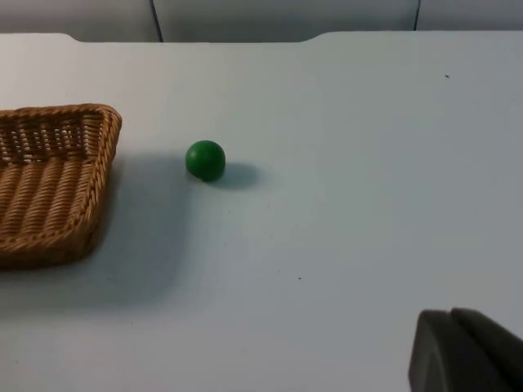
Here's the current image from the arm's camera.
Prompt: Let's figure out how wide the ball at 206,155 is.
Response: About 1.7 inches

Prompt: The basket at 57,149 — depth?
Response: About 22.4 inches

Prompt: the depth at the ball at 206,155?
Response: About 21.0 inches

